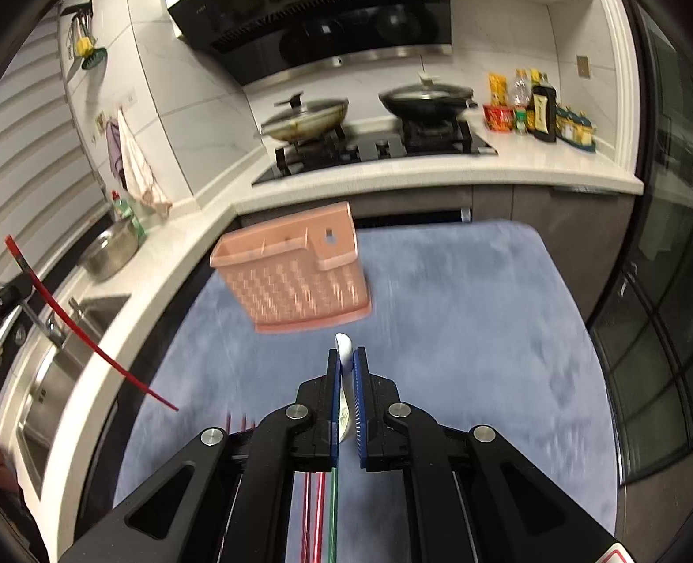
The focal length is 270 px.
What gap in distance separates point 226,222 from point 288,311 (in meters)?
0.486

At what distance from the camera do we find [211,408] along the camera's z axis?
326 millimetres

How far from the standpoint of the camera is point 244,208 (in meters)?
0.755

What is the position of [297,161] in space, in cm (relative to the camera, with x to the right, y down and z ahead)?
(-16.7, -41.5, 87.0)

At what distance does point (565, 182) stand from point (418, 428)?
31.39 inches

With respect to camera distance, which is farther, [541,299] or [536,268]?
[536,268]

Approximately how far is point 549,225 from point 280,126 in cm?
87.8

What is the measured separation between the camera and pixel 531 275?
0.367m

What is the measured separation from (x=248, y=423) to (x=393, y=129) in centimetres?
113.1

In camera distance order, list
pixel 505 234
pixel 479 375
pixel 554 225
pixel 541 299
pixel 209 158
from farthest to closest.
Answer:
pixel 209 158 > pixel 554 225 > pixel 505 234 > pixel 541 299 > pixel 479 375

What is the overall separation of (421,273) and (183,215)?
2.615ft

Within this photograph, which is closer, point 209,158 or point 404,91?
point 404,91

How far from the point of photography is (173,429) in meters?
0.306

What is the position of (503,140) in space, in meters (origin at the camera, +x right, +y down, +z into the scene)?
(0.540, -0.494, 0.740)

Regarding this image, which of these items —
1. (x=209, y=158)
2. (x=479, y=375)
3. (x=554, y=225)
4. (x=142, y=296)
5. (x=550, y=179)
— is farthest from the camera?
(x=209, y=158)

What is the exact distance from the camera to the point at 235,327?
43.4 cm

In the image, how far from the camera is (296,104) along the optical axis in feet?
2.567

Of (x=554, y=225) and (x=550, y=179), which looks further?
(x=554, y=225)

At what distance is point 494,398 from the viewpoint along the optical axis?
25.5 cm

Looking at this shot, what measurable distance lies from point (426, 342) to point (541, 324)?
6.68 inches

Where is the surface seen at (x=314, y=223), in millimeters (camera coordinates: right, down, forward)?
(-42, -77, 354)

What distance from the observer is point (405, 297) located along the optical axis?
40.0 cm

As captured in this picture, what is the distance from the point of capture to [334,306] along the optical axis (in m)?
0.379
